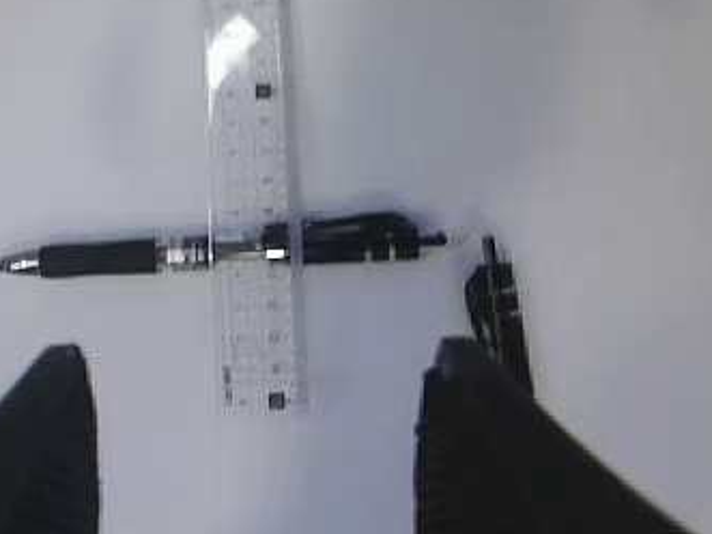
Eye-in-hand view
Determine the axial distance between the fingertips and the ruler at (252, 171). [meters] 0.210 meters
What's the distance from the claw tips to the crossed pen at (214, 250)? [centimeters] 22.2 centimeters
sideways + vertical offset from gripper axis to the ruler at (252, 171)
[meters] right by 0.004 meters / down by 0.075 meters
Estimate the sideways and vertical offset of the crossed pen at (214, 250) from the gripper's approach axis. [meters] left by 0.008 meters / down by 0.098 meters
